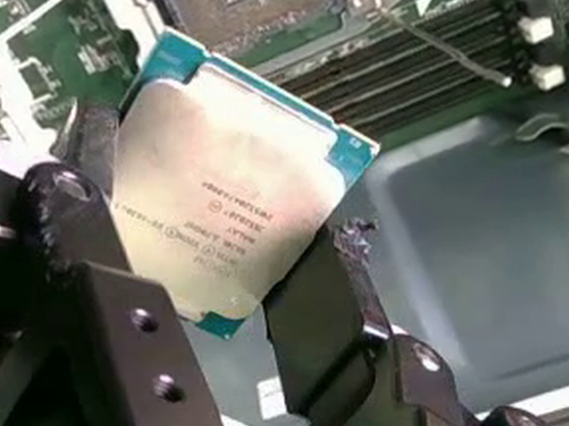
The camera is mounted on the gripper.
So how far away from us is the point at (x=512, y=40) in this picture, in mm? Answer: Around 304 mm
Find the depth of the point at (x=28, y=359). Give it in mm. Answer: Around 90 mm
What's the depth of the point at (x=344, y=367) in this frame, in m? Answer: Around 0.13 m
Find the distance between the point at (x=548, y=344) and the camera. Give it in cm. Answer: Around 23 cm
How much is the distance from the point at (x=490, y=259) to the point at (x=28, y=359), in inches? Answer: Around 8 in
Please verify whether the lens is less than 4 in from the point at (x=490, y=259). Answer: No
